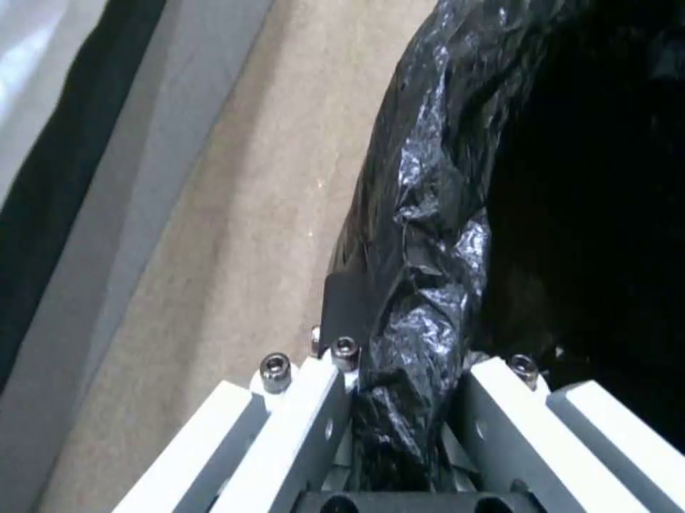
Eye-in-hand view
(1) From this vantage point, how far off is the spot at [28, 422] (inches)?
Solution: Looks like 15.9 inches.
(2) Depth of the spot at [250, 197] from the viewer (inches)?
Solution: It's roughly 21.3 inches from the lens.
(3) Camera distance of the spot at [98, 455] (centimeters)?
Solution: Somewhere near 44.4 centimeters.
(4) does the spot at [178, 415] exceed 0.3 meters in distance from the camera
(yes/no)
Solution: yes
